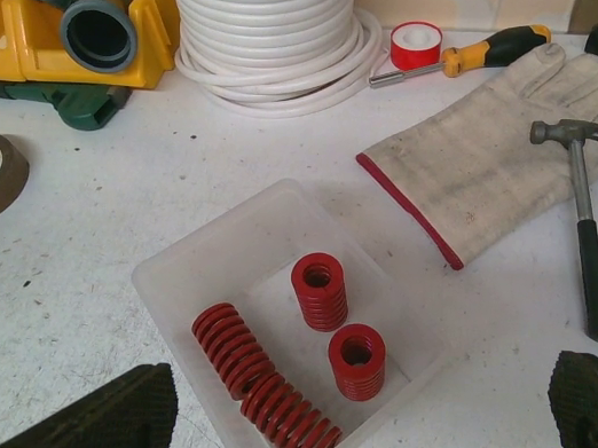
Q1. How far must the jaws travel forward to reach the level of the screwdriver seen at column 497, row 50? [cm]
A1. About 38.2 centimeters along the axis.

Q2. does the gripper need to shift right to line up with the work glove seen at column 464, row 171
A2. yes

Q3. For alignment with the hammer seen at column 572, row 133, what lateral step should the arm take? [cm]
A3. Should be 16.3 centimeters right.

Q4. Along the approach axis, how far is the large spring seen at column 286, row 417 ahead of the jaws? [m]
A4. 0.092 meters ahead.

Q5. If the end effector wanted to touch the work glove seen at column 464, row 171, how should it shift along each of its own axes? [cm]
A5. Shift 8.2 centimeters right, 4.5 centimeters down and 25.8 centimeters forward.

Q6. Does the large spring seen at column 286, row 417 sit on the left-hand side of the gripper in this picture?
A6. yes

